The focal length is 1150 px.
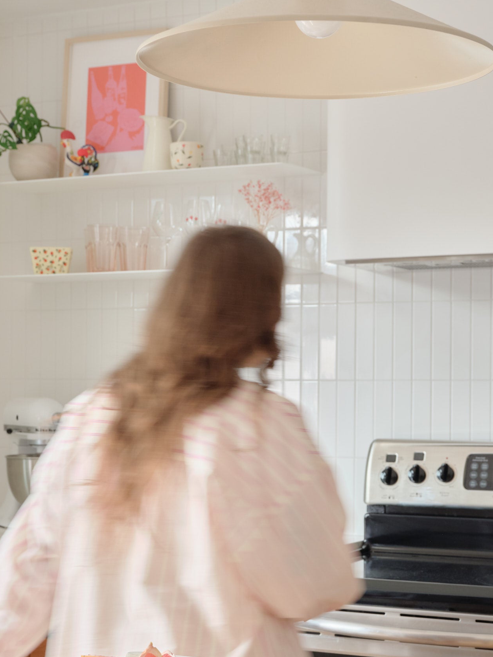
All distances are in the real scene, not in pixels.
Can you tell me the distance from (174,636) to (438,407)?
1571mm

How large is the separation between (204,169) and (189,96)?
347 mm

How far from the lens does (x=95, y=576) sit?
1490 mm

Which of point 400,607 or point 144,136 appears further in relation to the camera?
point 144,136

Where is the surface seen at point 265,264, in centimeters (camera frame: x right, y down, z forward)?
(3, -9, 157)

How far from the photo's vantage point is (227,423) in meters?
1.44

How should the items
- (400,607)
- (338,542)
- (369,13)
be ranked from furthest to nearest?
1. (400,607)
2. (338,542)
3. (369,13)

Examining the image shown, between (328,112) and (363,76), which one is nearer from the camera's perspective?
(363,76)

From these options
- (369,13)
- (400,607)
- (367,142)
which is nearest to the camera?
(369,13)

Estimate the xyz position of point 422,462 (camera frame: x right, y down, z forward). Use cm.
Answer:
(44, 33, 281)

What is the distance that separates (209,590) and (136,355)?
33 centimetres

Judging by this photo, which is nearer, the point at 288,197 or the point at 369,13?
the point at 369,13

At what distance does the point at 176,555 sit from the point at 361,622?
0.91 metres

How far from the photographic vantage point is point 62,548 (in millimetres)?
1487

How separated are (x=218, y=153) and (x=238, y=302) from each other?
168 centimetres

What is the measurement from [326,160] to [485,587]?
1.21 metres

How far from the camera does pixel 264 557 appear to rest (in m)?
1.40

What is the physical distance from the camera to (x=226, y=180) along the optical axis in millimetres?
3192

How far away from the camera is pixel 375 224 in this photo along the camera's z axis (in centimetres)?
262

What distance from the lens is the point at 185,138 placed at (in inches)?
127

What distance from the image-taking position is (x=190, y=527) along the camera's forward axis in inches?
56.4

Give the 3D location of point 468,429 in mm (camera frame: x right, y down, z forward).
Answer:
(557, 255, 2872)

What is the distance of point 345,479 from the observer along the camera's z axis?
9.90 ft
